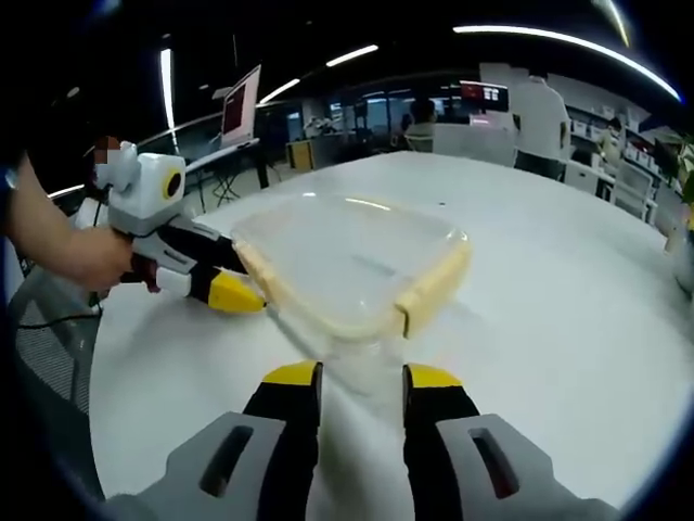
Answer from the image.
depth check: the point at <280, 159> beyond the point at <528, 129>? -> yes
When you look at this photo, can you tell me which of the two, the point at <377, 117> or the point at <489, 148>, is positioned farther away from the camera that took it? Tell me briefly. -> Probably the point at <377, 117>.
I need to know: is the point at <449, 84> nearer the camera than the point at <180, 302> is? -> no
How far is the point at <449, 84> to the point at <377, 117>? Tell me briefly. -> Somewhere around 1.72m.
